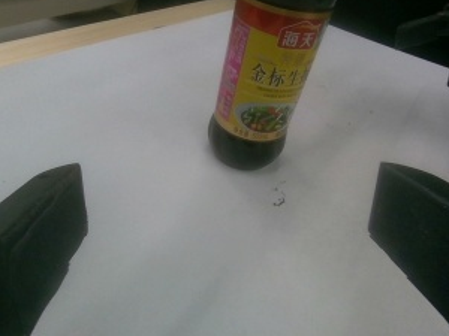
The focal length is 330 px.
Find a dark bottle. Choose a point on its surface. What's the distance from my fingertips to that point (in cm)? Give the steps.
Where the fingertips would meet: at (224, 178), depth ≈ 11.4 cm
Dark bottle: at (285, 5), depth ≈ 18.1 cm
Forward = object depth - fingertip depth = 18.1 - 11.4 = 6.7 cm
Right of the fingertips ≈ 4.0 cm
Down from the fingertips ≈ -9.3 cm
Straight-line distance = √(forward² + right² + down²) = √(6.7² + 4.0² + (-9.3)²) = 12.1 cm
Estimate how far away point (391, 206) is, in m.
0.09
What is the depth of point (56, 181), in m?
0.08
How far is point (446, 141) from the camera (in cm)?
34.7
